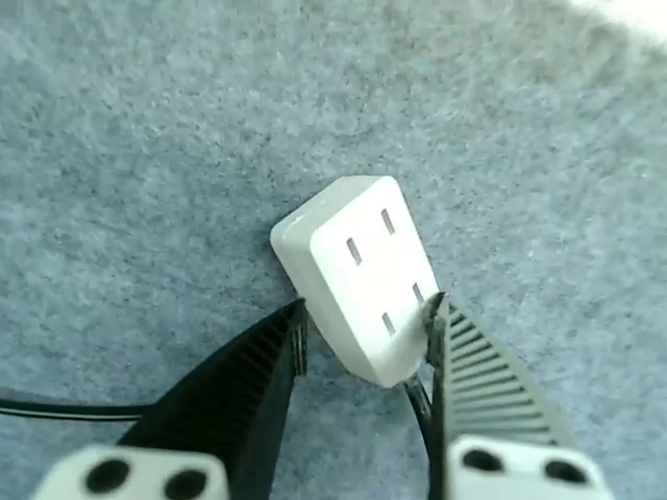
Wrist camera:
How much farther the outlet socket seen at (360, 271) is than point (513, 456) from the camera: 4cm.
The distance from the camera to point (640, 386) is 16cm.
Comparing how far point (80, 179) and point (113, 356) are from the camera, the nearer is point (80, 179).
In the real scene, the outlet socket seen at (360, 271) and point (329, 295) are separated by 1cm, point to point.
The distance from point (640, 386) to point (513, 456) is 11cm.
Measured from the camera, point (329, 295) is 12cm away.
